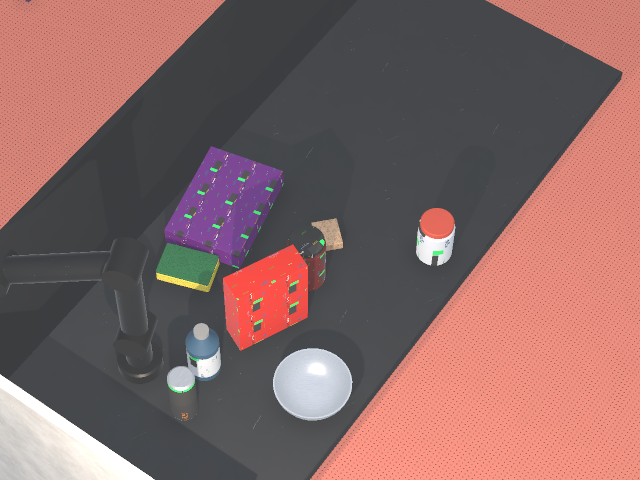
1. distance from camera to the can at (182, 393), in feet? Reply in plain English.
Approximately 10.1 ft.
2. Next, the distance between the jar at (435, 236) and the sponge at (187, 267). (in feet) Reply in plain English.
It comes to 1.7 ft.
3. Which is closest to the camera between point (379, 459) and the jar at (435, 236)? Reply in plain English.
The jar at (435, 236) sits closer.
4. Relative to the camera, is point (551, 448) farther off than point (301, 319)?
Yes.
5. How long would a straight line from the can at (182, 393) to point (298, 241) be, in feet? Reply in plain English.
roughly 1.3 ft
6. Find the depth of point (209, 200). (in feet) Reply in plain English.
11.2 ft from the camera.
